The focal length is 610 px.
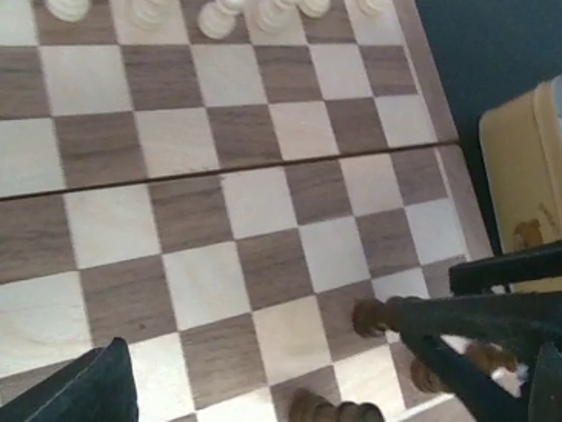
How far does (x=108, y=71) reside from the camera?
0.245 meters

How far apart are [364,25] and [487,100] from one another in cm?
11.6

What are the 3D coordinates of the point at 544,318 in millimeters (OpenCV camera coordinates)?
(70, 28, 156)

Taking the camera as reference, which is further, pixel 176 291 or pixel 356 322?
pixel 356 322

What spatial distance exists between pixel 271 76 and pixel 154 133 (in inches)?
2.55

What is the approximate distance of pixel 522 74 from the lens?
1.328ft

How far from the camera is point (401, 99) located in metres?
0.312

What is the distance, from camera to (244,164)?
262mm

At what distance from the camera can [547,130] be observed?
1.049 feet

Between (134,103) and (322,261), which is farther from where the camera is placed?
(322,261)

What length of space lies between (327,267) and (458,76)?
179 mm

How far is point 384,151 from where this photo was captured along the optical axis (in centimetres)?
30.0

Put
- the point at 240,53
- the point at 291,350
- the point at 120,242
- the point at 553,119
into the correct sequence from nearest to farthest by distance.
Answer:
the point at 120,242 → the point at 291,350 → the point at 240,53 → the point at 553,119

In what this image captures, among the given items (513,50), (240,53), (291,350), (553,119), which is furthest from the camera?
(513,50)

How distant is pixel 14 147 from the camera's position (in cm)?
22.3

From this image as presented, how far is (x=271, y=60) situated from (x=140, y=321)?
132 millimetres

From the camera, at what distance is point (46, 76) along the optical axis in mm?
234

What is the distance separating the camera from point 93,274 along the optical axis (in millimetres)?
225

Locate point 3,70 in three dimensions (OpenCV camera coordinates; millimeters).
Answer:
(-102, -52, 228)

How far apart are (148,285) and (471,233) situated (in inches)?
6.70

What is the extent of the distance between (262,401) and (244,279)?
0.048 meters

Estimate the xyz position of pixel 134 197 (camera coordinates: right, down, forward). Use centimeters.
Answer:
(-5.6, -0.5, 23.8)

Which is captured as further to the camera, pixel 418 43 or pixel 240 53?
pixel 418 43
